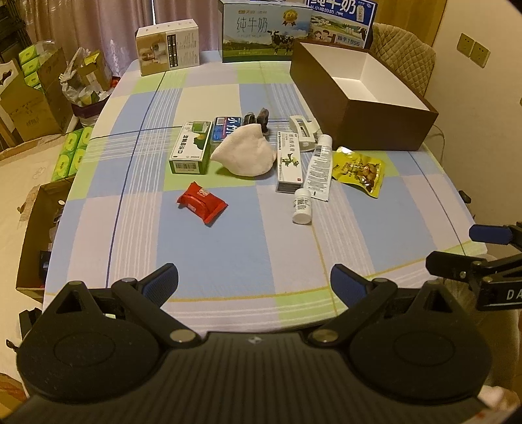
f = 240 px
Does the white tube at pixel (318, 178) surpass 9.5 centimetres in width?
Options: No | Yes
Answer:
No
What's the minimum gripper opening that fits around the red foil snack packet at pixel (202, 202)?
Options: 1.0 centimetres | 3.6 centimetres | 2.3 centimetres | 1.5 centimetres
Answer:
3.6 centimetres
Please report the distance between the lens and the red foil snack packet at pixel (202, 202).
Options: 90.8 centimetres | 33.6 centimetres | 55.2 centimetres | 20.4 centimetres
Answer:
33.6 centimetres
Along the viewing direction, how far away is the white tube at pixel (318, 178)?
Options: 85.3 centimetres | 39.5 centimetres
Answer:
39.5 centimetres
